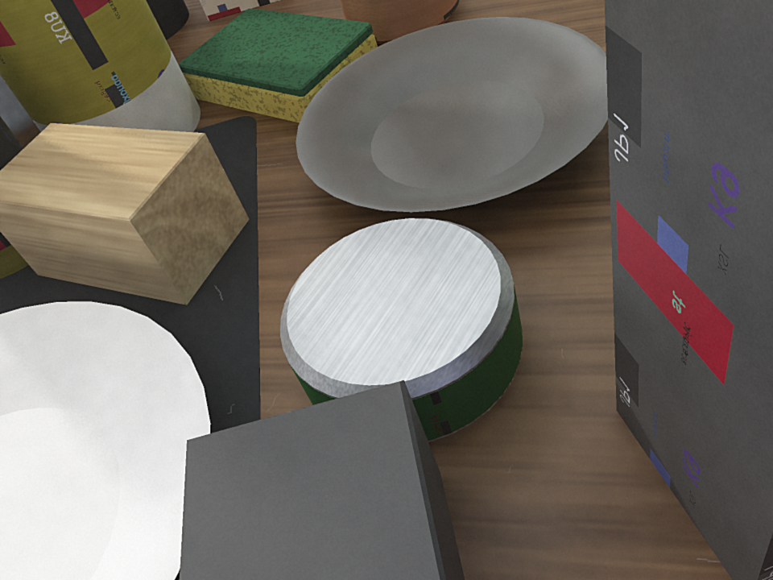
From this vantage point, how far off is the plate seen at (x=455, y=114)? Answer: 371 mm
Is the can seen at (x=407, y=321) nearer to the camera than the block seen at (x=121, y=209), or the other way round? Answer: the can
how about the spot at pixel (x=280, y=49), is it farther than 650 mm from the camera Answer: nope
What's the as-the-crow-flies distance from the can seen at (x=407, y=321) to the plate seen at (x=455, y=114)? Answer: 164 mm
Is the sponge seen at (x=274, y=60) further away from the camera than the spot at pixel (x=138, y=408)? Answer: yep
